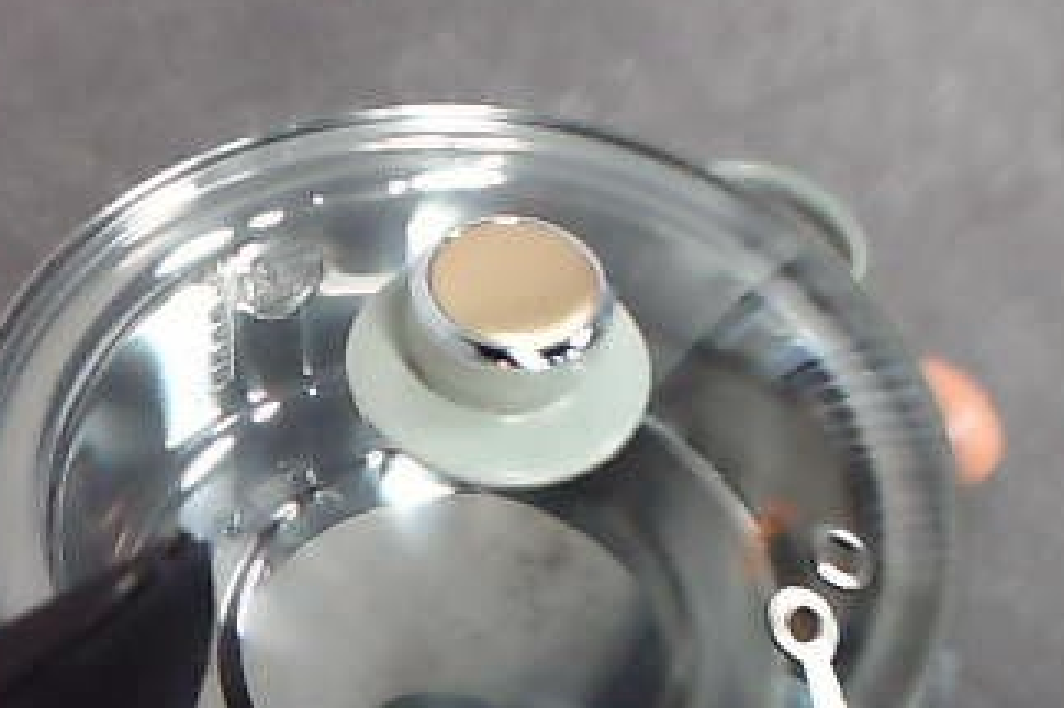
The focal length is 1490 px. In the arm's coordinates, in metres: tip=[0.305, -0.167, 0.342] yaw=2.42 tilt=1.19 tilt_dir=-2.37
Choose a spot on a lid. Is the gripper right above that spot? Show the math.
Lid: at (459, 472)
Spot straight below the gripper: below the picture
Gap right in the picture ≈ -0.030 m
Gap up in the picture ≈ 0.134 m
Picture right, in the arm's axes = (cos(yaw), sin(yaw)) = (cos(2.42), sin(2.42)) = (-0.751, 0.661)
Picture up, in the arm's axes = (-sin(yaw), cos(yaw)) = (-0.661, -0.751)
Move = gap right × picture right + gap up × picture up = -0.030 × (-0.751, 0.661) + 0.134 × (-0.661, -0.751) = (-0.066, -0.120) m
Target = tip + move = (0.305, -0.167) + (-0.066, -0.120) = (0.239, -0.287) m
Distance to move = √((-0.066)² + (-0.120)²) = 0.137 m
Lined up (within 0.02 m)? 0.137 ≥ 0.02, so no
